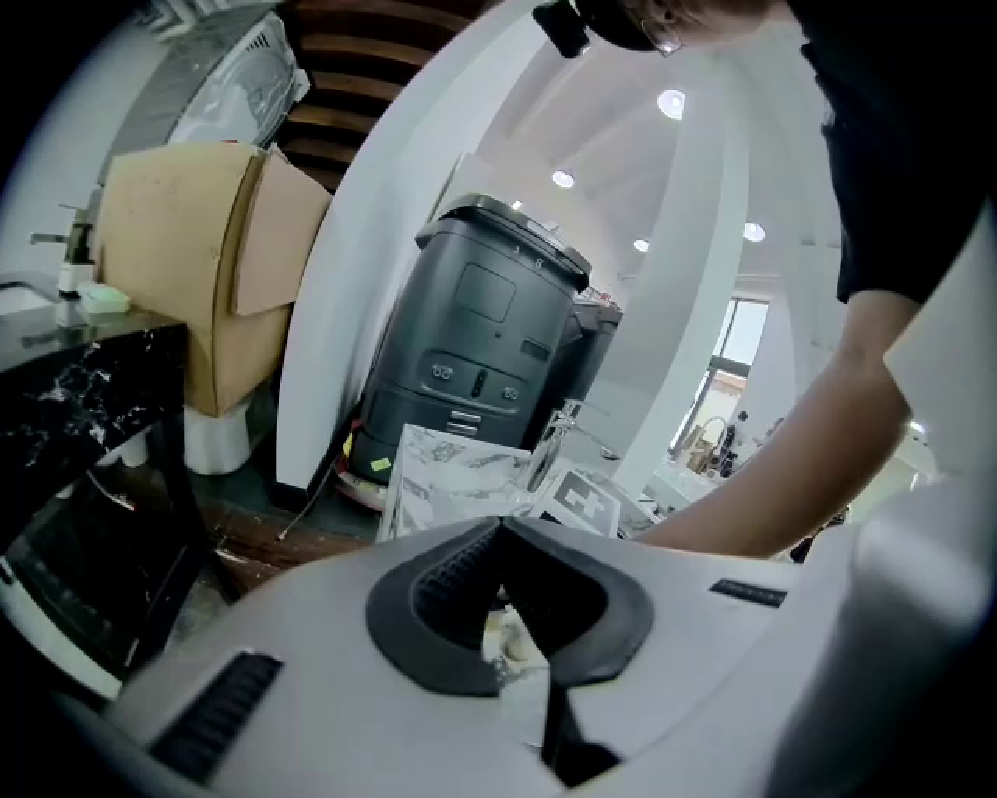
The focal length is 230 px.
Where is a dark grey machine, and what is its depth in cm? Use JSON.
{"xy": [486, 303], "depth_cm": 61.8}
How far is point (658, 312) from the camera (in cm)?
57.1
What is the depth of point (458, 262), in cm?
56.6
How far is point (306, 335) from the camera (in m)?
0.438
